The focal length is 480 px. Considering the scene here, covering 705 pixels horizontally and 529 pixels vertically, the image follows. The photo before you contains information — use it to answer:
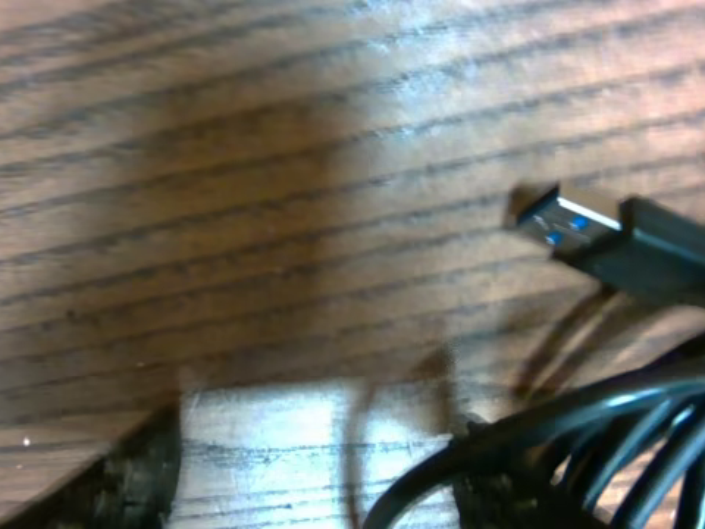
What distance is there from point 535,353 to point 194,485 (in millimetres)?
79

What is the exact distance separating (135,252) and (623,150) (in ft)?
0.307

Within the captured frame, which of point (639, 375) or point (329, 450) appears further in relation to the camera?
point (329, 450)

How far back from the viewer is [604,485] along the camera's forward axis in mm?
85

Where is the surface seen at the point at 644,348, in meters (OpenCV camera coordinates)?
(0.062, 0.018, 0.105)

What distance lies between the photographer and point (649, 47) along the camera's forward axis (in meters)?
0.088

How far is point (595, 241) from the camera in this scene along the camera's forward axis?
0.281 ft

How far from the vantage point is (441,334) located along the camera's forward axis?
0.325 ft

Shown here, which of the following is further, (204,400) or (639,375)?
(204,400)

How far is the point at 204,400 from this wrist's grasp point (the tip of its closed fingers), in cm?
2.4

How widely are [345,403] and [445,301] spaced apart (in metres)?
0.030

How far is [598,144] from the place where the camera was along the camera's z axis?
0.092 metres

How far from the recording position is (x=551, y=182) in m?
0.093

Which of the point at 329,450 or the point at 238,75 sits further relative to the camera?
the point at 329,450

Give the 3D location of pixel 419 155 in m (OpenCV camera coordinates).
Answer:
(0.012, -0.020, 0.088)

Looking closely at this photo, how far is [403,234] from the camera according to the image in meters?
0.092

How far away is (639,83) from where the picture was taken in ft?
0.293

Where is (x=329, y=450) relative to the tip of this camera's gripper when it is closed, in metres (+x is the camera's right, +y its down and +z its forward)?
(0.002, 0.006, 0.008)

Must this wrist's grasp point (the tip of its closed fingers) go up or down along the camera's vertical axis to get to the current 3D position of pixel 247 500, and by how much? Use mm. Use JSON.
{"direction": "down", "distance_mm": 19}

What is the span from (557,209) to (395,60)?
3.7 centimetres

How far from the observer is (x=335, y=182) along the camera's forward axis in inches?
3.46

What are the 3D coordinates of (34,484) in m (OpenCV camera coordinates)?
(-0.069, 0.047, 0.098)

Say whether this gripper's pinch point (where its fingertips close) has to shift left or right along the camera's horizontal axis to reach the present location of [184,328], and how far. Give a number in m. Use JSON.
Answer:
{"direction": "left", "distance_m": 0.026}

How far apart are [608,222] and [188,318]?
7.7 cm

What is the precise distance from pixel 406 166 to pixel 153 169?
0.046 metres
